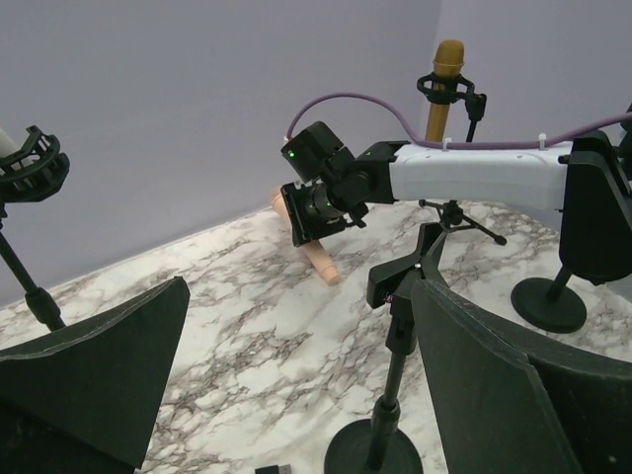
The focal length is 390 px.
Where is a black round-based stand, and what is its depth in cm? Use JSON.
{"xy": [547, 305], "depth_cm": 60.6}
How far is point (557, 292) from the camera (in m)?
0.602
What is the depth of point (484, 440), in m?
0.088
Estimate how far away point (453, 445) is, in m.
0.107
